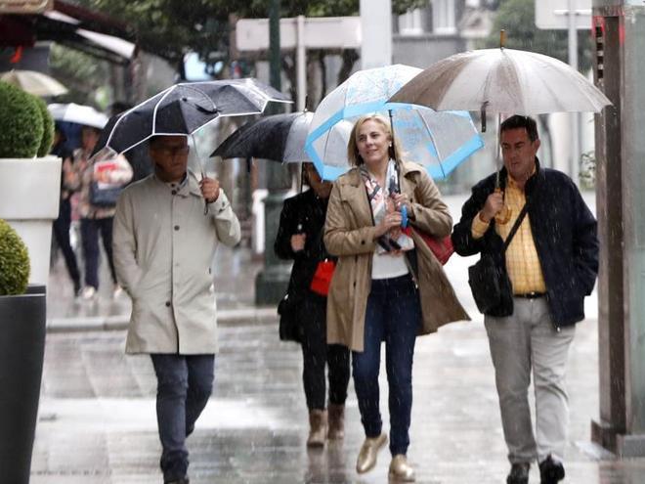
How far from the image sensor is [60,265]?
2275 inches

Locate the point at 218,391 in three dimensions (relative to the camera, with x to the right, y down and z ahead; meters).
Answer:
(-0.71, 1.02, 25.03)

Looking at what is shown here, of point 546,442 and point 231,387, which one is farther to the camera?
point 231,387

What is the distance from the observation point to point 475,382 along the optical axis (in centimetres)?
2568

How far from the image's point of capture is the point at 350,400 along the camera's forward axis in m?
23.7

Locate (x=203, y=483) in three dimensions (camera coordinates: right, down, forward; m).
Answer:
(-0.57, 1.16, 17.73)

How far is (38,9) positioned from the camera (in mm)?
24897

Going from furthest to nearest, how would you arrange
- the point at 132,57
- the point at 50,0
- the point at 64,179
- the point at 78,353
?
1. the point at 132,57
2. the point at 64,179
3. the point at 78,353
4. the point at 50,0

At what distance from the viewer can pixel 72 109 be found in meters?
40.6

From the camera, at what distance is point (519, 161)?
16364 millimetres

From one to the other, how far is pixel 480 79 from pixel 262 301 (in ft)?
74.0

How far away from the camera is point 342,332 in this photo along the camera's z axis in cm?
1772

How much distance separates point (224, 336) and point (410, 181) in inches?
614

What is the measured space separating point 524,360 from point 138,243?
197 centimetres

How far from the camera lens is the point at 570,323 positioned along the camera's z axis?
16.1 metres

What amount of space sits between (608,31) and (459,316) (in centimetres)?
254

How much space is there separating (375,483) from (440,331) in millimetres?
15357

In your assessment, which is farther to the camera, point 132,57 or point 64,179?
point 132,57

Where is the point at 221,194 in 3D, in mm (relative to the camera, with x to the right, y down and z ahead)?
(-472, -223, 17154)

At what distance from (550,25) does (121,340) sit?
5961 mm

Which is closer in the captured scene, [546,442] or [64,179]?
[546,442]

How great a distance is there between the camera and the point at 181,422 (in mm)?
16981

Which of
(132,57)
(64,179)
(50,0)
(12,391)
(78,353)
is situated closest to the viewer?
(12,391)
